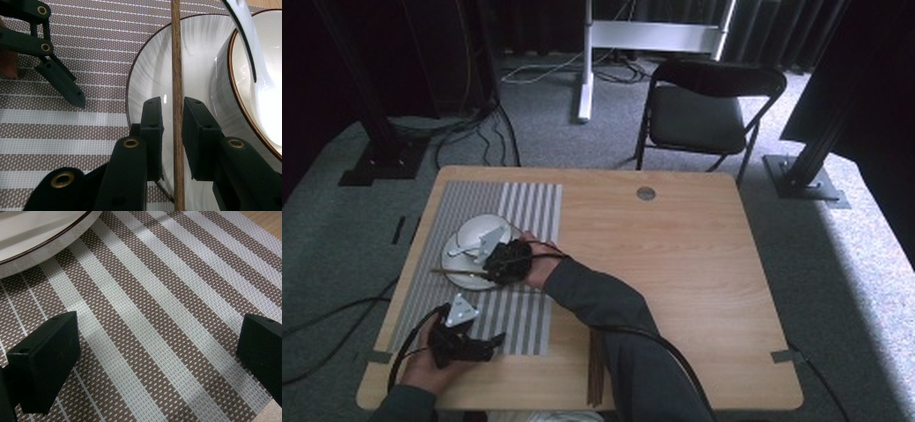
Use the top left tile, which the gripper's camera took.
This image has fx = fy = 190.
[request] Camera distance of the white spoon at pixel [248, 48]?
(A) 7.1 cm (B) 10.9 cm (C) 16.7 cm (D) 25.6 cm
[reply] B
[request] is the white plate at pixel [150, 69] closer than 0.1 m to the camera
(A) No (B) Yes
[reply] A
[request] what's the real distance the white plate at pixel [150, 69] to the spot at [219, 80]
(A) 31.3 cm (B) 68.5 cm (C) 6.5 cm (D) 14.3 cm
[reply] C
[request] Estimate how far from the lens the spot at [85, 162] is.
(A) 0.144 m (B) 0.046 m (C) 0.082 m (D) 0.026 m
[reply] A
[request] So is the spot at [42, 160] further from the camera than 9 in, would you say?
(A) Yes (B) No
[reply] B
